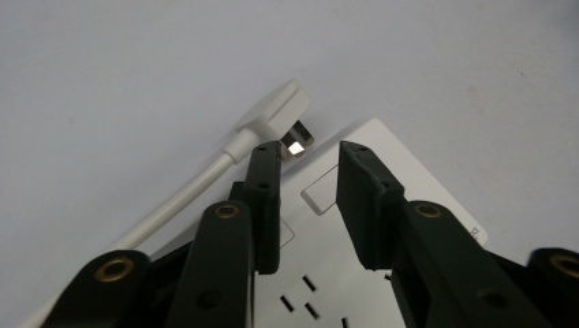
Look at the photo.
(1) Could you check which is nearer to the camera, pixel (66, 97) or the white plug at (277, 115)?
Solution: the white plug at (277, 115)
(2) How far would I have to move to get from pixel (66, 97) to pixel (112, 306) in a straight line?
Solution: 16.6 centimeters
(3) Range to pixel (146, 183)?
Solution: 15.9 centimeters
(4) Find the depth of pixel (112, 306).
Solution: 5.2 centimeters
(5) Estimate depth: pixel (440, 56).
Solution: 21.8 centimeters
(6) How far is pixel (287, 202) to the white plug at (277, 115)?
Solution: 4.2 centimeters
